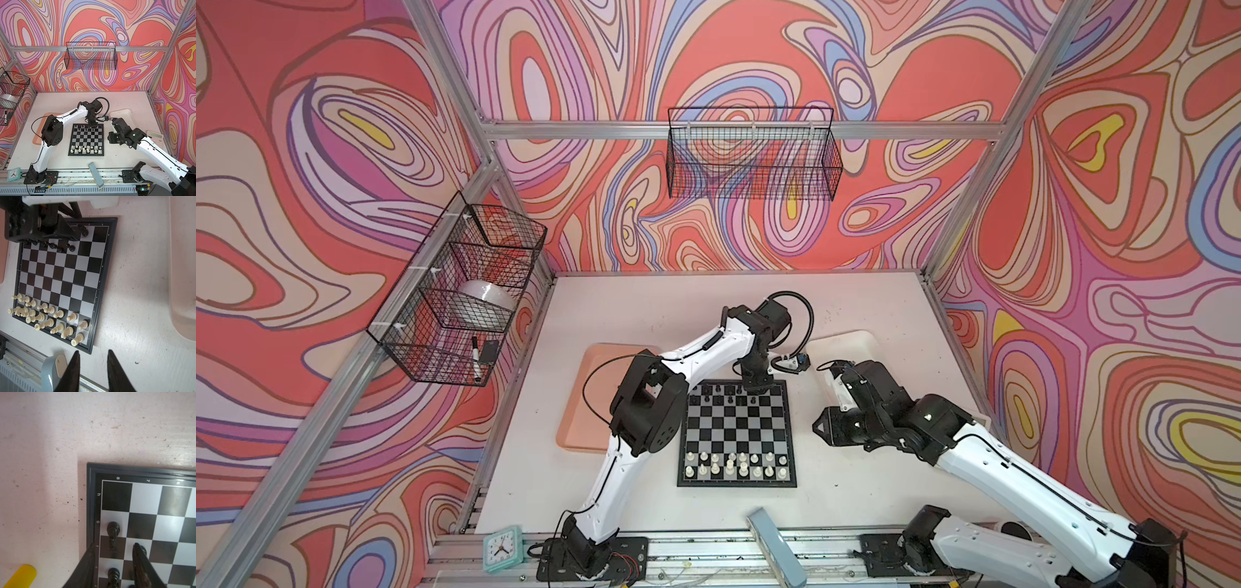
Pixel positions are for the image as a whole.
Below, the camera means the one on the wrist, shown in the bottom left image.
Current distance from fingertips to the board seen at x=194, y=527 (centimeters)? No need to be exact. Distance is 8 cm.
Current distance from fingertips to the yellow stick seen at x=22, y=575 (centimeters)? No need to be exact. Distance is 14 cm.
